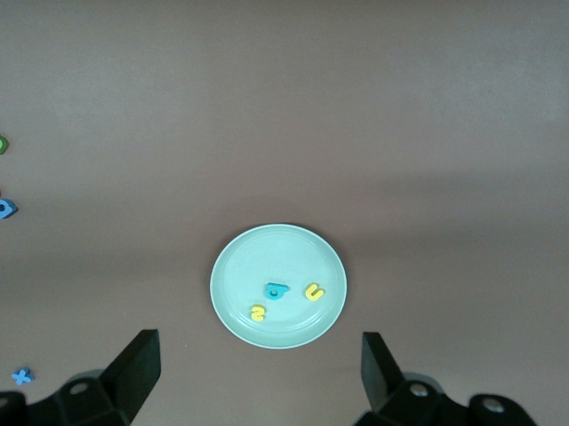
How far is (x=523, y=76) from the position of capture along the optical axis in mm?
455

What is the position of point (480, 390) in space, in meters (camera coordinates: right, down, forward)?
(0.327, 0.297, 0.575)

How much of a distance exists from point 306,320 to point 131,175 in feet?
1.098

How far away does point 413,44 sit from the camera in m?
0.444

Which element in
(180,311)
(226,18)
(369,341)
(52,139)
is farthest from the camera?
(180,311)

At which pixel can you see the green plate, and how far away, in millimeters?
[241,267], 510 millimeters

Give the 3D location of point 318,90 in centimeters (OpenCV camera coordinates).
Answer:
(4.3, -16.5, 45.6)

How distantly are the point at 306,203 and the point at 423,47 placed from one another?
257mm

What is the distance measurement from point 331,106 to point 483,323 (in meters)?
0.417

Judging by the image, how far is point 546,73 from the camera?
1.491ft

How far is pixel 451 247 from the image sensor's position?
512 mm

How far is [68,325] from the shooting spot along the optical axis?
21.17 inches

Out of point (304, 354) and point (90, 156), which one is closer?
point (90, 156)

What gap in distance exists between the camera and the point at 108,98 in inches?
17.94

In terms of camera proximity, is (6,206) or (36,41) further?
(6,206)

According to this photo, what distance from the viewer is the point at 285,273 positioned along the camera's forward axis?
0.514m

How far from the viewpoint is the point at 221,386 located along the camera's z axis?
22.37 inches

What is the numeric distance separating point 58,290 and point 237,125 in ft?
1.231
